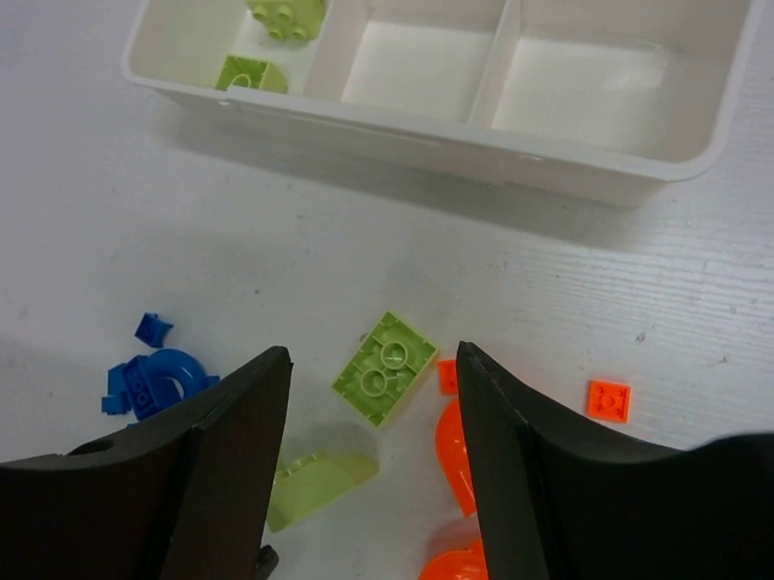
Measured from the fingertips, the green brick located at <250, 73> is 0.201m away.
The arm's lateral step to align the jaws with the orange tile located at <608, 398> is 0.101m right.
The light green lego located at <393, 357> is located 0.074m from the end effector's fingertips.
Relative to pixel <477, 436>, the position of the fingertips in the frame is higher.
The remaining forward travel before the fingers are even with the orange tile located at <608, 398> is 0.017m.
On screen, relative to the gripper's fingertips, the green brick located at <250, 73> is higher.
